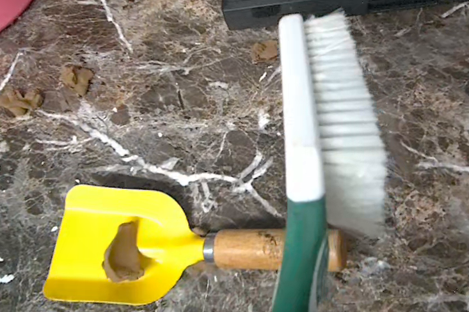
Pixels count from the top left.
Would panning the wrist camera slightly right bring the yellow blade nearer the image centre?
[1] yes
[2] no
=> 2
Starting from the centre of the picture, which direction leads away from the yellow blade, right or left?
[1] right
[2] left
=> 1
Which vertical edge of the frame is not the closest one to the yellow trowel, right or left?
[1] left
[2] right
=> 2
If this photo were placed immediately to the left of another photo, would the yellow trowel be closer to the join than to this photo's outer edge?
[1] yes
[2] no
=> 2
